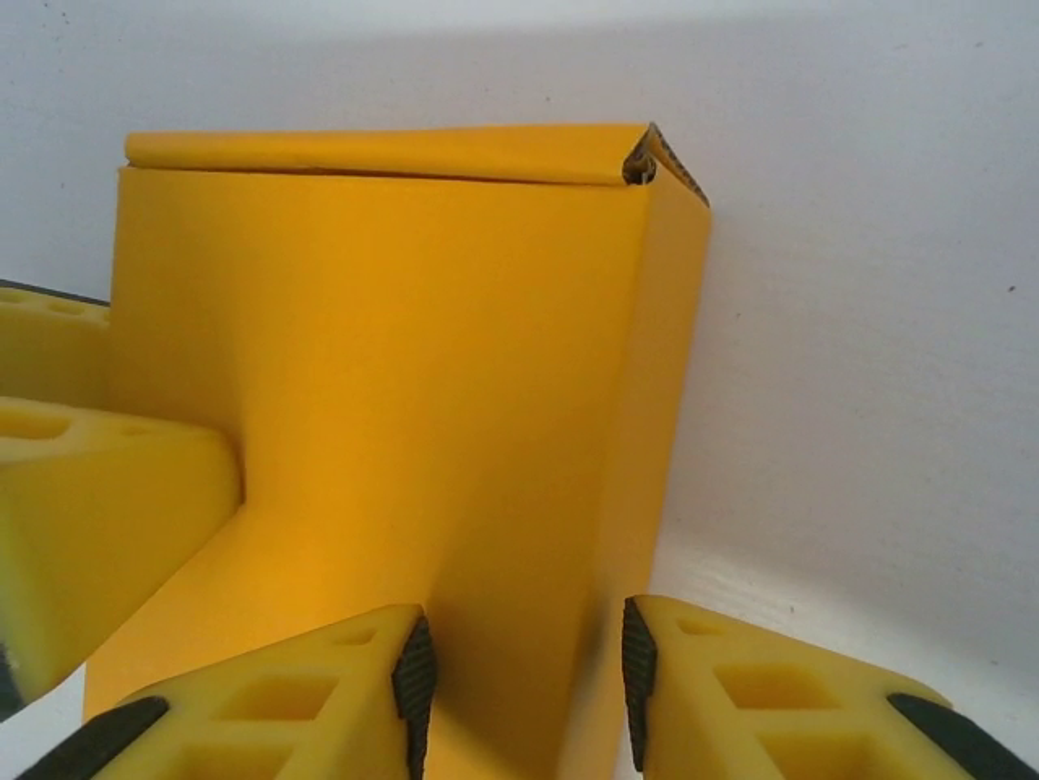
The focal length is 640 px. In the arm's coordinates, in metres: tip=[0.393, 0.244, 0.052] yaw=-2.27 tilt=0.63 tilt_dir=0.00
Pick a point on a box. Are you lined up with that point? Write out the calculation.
Box: pixel (406, 374)
Where the gripper would land if lowered straight down: (529, 630)
Error right in the image ≈ -0.016 m
Error up in the image ≈ 0.038 m
Image right, in the arm's axes = (cos(yaw), sin(yaw)) = (cos(-2.27), sin(-2.27)) = (-0.644, -0.765)
Image up, in the arm's axes = (-sin(yaw), cos(yaw)) = (0.765, -0.644)
Move = error right × image right + error up × image up = -0.016 × (-0.644, -0.765) + 0.038 × (0.765, -0.644) = (0.039, -0.012) m
New position = tip + move = (0.393, 0.244) + (0.039, -0.012) = (0.432, 0.232) m
Distance to move = √(0.039² + (-0.012)²) = 0.041 m
Lined up (within 0.02 m)? 0.041 ≥ 0.02, so no
